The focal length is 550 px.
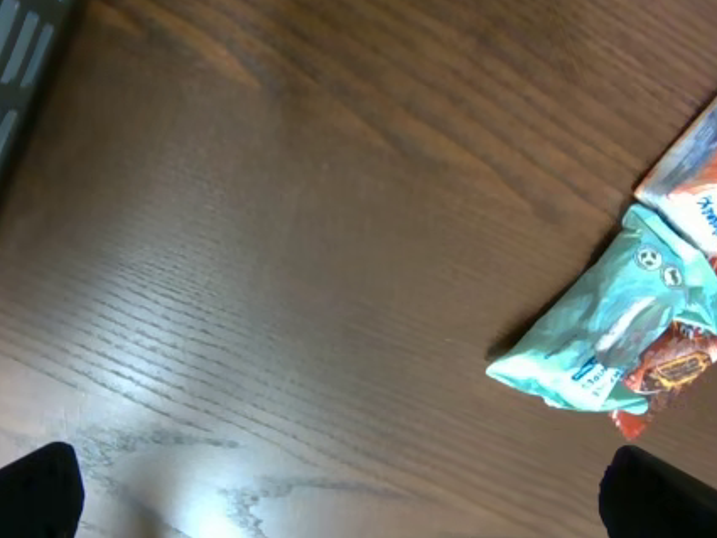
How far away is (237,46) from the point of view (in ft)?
0.878

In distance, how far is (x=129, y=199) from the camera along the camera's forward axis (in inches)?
10.70

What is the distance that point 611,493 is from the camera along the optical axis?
0.093 metres

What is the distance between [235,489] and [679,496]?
0.279 meters

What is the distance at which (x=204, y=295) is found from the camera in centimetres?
28.7

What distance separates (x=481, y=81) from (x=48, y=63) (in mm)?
214

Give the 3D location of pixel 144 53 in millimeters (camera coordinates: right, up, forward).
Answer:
(-103, 104, 261)

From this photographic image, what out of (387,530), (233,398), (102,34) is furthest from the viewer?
(387,530)

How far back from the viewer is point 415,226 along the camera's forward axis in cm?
29.9

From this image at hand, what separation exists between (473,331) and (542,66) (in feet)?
0.485

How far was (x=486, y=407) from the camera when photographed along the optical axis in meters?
0.327

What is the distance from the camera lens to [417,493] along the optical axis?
330 mm

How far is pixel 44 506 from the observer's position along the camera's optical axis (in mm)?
86

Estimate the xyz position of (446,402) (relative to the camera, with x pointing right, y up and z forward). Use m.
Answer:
(0.051, -0.078, 0.322)

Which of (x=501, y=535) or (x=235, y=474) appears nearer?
(x=235, y=474)

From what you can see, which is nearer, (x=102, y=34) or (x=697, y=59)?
(x=102, y=34)

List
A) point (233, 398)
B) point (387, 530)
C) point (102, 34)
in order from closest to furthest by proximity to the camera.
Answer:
point (102, 34), point (233, 398), point (387, 530)

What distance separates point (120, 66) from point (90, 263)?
98 mm

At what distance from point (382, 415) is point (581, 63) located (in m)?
0.222

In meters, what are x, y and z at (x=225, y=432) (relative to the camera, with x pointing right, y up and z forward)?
(-0.075, -0.092, 0.303)

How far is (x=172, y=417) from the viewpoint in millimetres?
296

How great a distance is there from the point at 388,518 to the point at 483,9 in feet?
0.958
